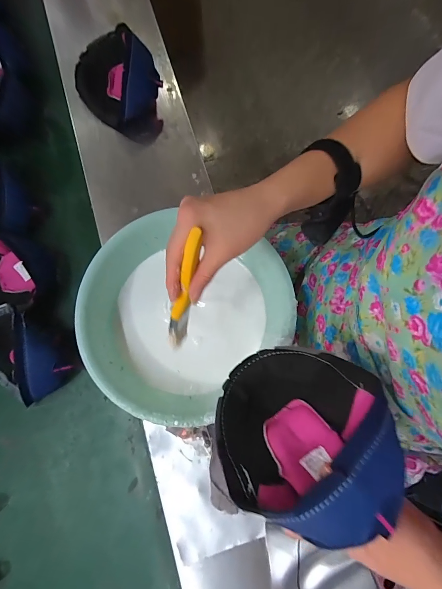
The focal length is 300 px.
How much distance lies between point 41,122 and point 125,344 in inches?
20.51

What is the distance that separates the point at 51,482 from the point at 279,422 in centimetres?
44.8

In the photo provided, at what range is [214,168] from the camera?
1291mm

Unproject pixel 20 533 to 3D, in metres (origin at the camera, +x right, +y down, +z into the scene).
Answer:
(-0.333, 0.399, 0.492)

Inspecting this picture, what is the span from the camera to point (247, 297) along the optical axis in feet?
1.683

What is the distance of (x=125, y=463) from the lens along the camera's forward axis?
1.676 ft

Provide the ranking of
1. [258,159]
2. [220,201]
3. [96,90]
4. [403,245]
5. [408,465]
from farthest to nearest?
[258,159]
[96,90]
[408,465]
[220,201]
[403,245]

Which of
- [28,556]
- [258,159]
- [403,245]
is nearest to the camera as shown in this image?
[403,245]

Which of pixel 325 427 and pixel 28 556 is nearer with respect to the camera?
pixel 325 427

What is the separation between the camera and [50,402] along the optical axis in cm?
52.8

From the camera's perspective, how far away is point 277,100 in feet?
4.488

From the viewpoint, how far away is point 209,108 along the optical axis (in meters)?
1.391

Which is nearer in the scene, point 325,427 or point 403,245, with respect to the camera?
point 403,245

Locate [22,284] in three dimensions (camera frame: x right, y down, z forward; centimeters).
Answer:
(-36.3, -1.9, 54.1)

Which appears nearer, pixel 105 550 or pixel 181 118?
pixel 105 550

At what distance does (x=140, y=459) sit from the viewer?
1.672ft

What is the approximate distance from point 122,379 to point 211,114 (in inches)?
54.79

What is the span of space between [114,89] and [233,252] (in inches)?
21.54

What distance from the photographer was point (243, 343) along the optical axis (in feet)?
1.619

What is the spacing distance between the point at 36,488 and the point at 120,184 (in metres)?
0.573

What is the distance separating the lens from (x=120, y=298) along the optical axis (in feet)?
1.653

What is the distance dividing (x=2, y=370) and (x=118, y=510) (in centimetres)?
31.9

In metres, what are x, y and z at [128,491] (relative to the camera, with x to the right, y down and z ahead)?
(-0.156, 0.334, 0.501)
